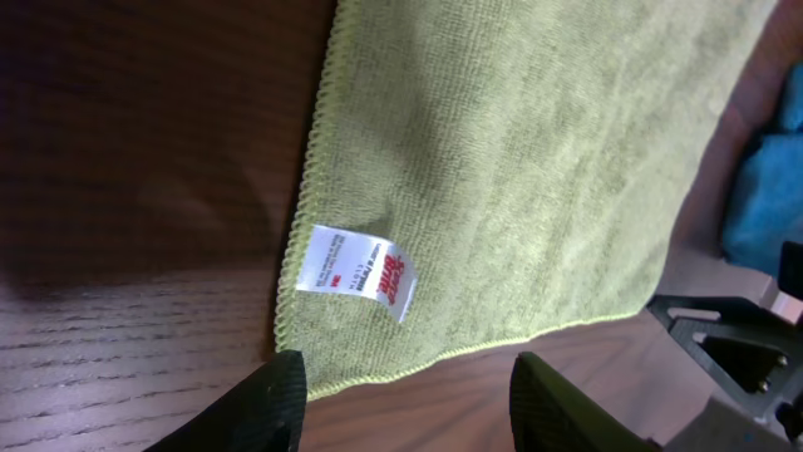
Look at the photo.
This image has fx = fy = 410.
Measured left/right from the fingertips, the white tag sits 0.014 metres to the left.
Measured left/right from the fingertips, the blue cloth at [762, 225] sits 0.335 metres to the right.
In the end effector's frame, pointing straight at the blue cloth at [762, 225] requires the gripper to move down.
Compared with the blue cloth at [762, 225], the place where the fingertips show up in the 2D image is lower.
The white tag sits 0.131 metres from the camera.
